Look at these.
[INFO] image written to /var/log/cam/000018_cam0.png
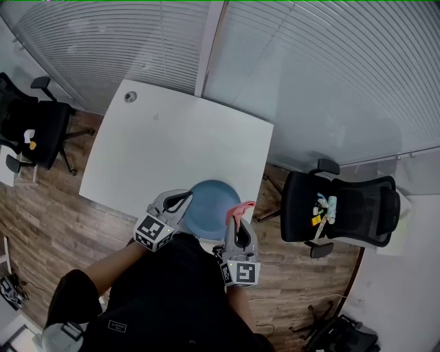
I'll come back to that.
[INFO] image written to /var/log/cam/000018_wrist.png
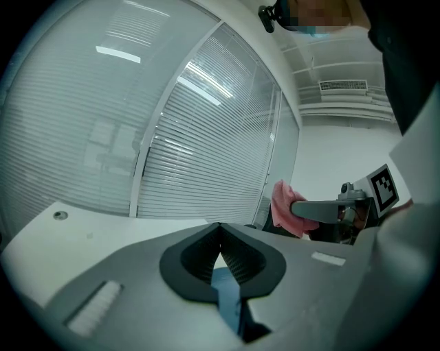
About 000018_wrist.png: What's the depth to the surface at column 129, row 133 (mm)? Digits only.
343
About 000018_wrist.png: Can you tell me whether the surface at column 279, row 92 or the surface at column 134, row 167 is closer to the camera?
surface at column 134, row 167
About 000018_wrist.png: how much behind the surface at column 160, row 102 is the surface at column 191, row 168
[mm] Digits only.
182
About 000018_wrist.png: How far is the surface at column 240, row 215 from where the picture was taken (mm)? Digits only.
951
